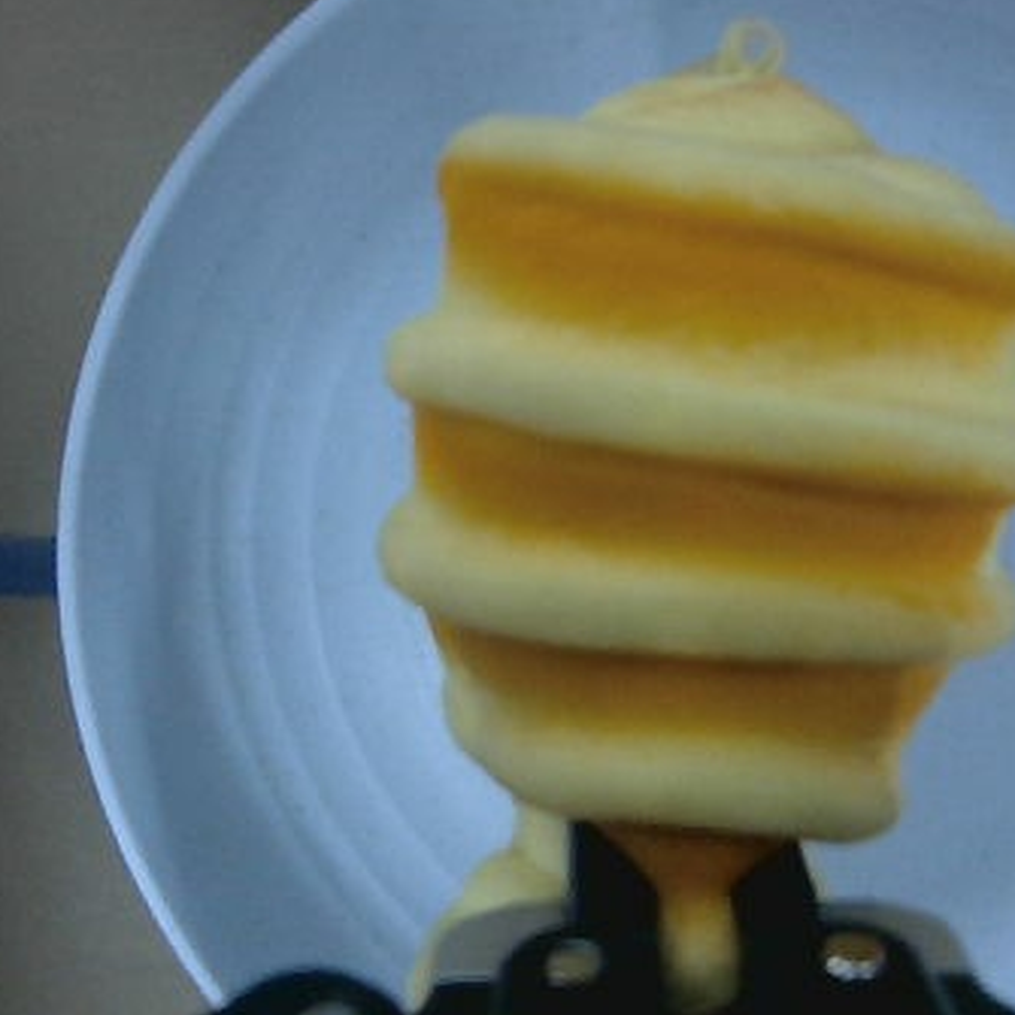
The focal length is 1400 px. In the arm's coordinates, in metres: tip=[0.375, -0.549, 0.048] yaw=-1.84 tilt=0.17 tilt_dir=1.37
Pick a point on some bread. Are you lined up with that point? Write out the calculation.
Bread: pixel (713, 519)
Going straight down, the gripper lands at: (706, 699)
Error right in the picture ≈ 0.008 m
Error up in the picture ≈ 0.049 m
Picture right, in the arm's axes = (cos(yaw), sin(yaw)) = (cos(-1.84), sin(-1.84)) = (-0.266, -0.964)
Picture up, in the arm's axes = (-sin(yaw), cos(yaw)) = (0.964, -0.266)
Move = error right × picture right + error up × picture up = 0.008 × (-0.266, -0.964) + 0.049 × (0.964, -0.266) = (0.045, -0.021) m
Target = tip + move = (0.375, -0.549) + (0.045, -0.021) = (0.420, -0.570) m
Distance to move = √(0.045² + (-0.021)²) = 0.050 m
Lined up (within 0.02 m)? 0.050 ≥ 0.02, so no
